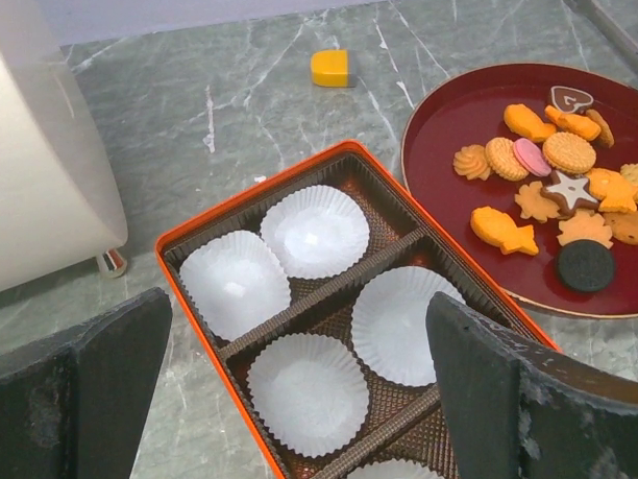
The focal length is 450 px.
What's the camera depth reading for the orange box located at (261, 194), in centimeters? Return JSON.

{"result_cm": 38.6}

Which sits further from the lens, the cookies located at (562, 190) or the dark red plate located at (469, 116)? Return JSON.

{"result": "dark red plate"}

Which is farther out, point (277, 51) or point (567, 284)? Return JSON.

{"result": "point (277, 51)"}

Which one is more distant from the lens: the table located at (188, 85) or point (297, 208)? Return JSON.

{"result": "table located at (188, 85)"}

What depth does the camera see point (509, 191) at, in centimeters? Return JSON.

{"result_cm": 43.6}

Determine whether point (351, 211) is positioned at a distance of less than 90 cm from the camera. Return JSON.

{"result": true}

